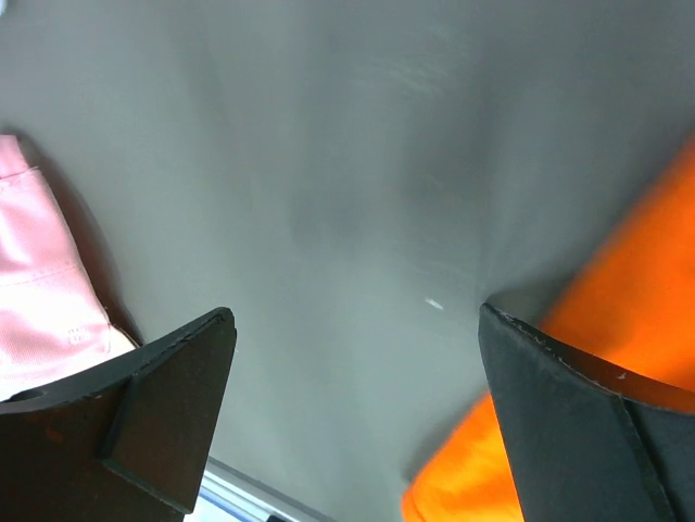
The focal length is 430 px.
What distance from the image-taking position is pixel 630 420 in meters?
0.066

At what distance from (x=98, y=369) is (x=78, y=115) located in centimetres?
17.7

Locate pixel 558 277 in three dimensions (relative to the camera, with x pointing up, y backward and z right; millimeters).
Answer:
(-5, -128, 62)

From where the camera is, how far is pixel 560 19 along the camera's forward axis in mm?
95

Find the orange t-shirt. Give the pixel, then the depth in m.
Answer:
[641, 283], 0.113 m

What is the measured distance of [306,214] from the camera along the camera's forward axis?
0.168 metres

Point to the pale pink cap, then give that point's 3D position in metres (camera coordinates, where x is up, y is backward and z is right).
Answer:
(38,294), at (-0.020, -0.259, -0.194)

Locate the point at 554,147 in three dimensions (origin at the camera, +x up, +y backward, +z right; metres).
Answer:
(0.030, -0.110, 0.052)

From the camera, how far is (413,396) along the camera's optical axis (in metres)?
0.194

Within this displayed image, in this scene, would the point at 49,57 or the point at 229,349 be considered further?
the point at 49,57

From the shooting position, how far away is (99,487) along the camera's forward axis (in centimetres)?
7.3

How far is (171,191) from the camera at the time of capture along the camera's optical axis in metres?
0.207

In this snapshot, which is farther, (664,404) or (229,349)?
(229,349)

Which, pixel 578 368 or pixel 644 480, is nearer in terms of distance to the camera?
pixel 644 480

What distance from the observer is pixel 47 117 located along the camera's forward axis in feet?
0.751

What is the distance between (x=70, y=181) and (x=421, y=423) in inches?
9.67

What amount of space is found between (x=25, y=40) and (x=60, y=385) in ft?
0.671

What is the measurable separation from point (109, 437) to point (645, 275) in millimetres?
130

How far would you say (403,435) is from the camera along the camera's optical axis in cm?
21.5
